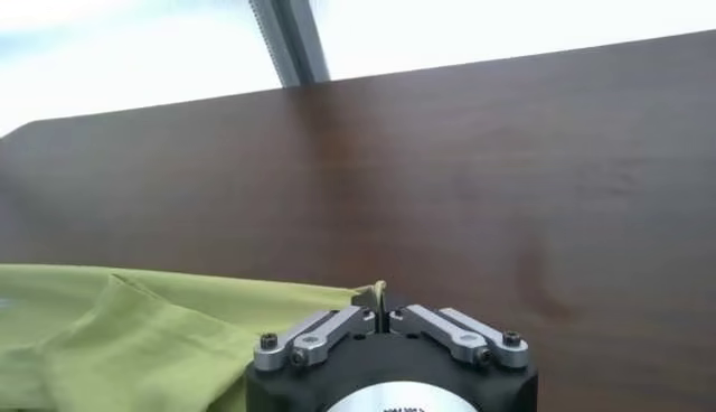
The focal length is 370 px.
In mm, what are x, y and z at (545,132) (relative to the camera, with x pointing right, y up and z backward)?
(165, 72, -329)

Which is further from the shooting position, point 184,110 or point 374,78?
point 184,110

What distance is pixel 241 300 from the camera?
27.4cm

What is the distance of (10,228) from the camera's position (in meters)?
0.444

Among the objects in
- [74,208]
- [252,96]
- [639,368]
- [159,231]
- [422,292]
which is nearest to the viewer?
[639,368]

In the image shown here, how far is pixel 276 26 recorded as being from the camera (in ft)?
2.182

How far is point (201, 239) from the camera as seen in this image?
1.088ft

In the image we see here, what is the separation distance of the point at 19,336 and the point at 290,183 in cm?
25.3

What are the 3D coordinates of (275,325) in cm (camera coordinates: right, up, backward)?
(-6.1, -8.1, -26.5)

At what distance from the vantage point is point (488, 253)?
24.3 cm

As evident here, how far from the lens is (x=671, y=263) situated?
0.676 ft

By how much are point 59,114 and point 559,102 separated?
3.607 feet

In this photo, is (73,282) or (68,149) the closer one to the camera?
(73,282)

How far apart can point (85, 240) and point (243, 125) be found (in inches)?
9.22

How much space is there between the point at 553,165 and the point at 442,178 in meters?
0.087

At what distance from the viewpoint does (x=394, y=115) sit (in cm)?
42.5

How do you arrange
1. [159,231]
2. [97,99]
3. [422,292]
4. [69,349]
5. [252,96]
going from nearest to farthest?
[422,292] < [69,349] < [159,231] < [252,96] < [97,99]

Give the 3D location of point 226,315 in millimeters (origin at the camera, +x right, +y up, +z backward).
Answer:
(-100, -76, -273)

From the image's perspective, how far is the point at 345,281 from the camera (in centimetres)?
25.5

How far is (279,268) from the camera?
280 millimetres

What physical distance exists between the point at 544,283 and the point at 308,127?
331 mm

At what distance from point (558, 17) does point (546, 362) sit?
1.930 ft

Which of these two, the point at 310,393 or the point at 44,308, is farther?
the point at 44,308
